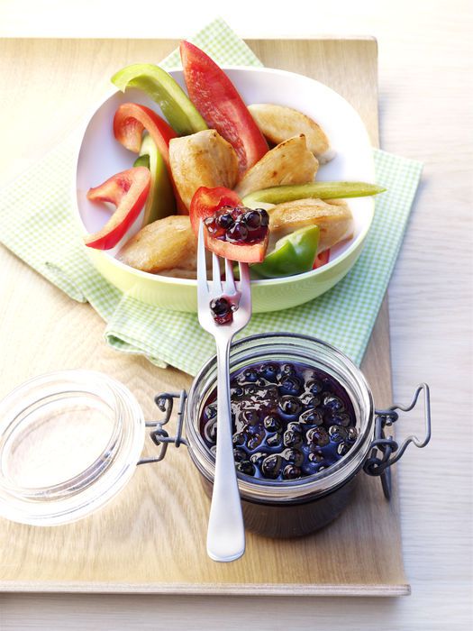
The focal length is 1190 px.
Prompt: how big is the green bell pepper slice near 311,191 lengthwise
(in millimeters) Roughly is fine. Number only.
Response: 84

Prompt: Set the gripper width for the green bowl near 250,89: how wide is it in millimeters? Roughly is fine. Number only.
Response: 185

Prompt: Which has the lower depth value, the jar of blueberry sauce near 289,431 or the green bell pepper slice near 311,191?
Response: jar of blueberry sauce

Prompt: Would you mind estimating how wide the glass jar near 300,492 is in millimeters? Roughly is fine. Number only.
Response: 102

